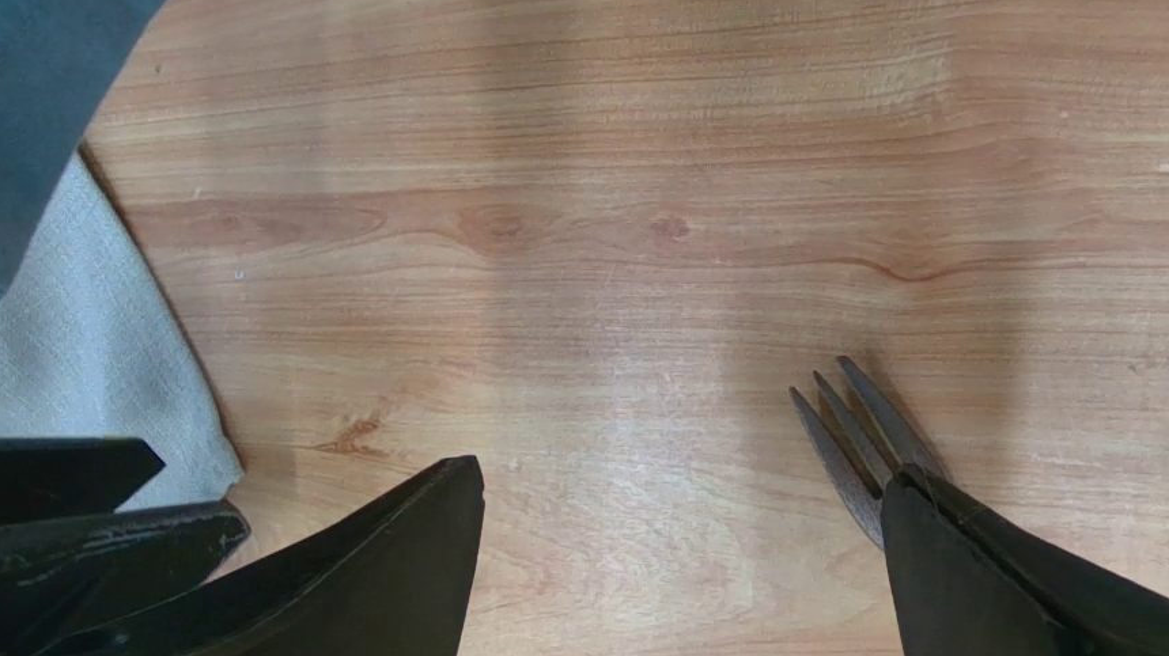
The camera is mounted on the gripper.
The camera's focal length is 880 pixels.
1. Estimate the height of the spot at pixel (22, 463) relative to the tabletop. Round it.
~5 cm
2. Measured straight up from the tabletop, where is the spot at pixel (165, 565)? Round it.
~5 cm
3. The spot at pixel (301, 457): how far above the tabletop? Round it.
~0 cm
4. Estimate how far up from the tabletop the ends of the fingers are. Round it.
~7 cm
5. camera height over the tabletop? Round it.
~22 cm
